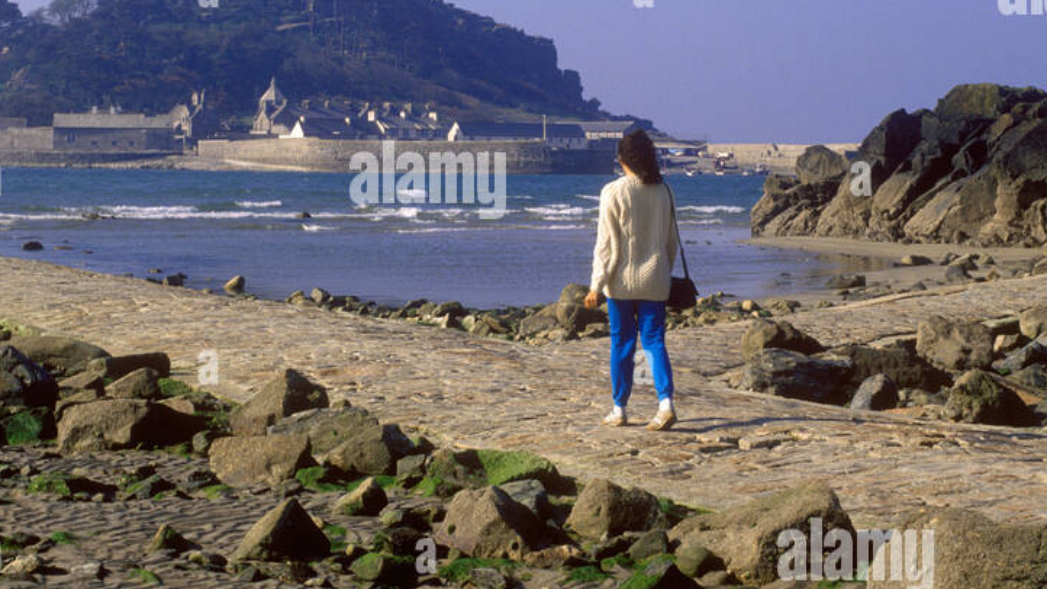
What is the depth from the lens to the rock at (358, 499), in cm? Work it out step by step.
Opposite edges: (331, 504), (387, 504)
True size across the view: about 29.3 cm
Size in pixels = 387 - 331 = 56 px
Focal length: about 1520 px
Distance from the camera = focal length * true size / size in pixels = 1520 * 29.3 / 56 = 795.3 cm
